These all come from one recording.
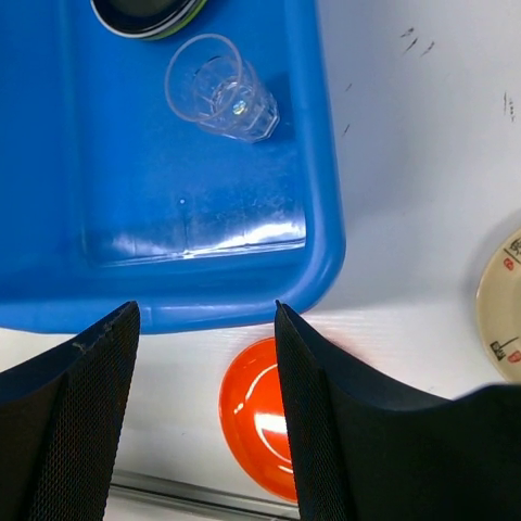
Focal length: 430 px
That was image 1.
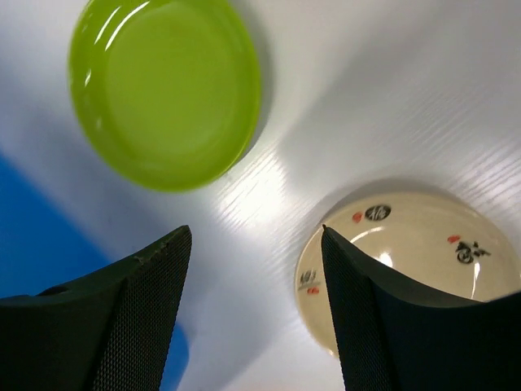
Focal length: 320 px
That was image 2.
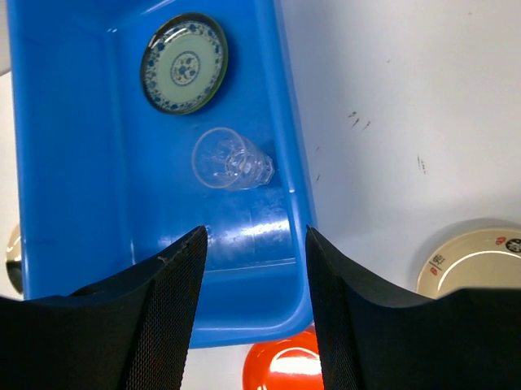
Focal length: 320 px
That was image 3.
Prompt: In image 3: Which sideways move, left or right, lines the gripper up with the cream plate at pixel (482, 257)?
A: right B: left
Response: A: right

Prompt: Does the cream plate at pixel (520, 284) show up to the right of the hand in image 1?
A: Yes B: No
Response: A: Yes

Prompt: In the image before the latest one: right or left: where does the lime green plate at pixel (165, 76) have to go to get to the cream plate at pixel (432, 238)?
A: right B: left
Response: A: right

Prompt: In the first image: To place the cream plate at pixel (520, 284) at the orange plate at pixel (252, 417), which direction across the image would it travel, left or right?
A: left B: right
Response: A: left

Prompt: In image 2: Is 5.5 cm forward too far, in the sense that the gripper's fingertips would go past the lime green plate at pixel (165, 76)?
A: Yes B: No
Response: B: No

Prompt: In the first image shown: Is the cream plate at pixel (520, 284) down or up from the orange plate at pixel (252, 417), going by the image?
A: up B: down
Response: A: up

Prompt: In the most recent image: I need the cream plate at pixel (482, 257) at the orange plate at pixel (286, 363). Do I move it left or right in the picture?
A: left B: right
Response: A: left

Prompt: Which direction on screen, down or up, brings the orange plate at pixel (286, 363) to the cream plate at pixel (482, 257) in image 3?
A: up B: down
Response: A: up

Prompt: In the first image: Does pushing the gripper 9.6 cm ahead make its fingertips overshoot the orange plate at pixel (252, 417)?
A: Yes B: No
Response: A: Yes

